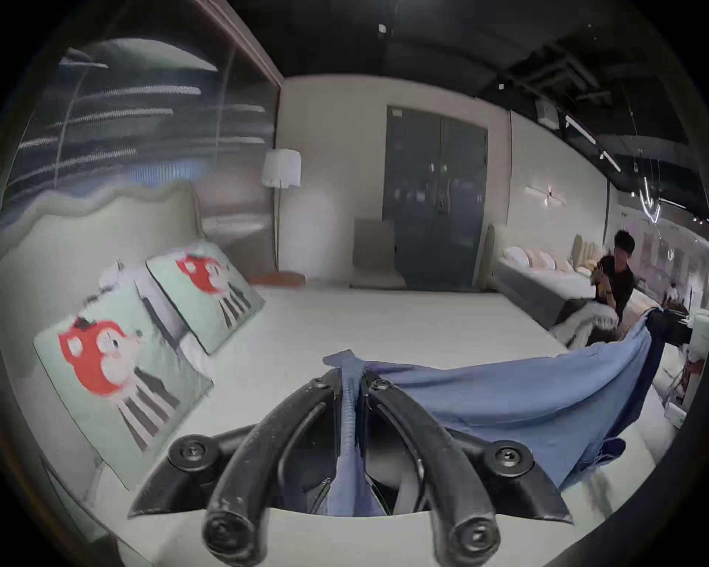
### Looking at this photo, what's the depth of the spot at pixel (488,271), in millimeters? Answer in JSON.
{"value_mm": 2589}

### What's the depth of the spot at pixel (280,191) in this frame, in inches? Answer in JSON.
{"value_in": 91.8}

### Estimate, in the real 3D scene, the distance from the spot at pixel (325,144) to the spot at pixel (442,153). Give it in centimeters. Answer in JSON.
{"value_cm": 149.1}

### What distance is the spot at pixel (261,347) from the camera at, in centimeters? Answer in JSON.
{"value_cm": 66.6}

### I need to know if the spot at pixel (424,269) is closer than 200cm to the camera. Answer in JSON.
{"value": false}

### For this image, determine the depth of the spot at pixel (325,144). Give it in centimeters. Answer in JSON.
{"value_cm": 218.3}

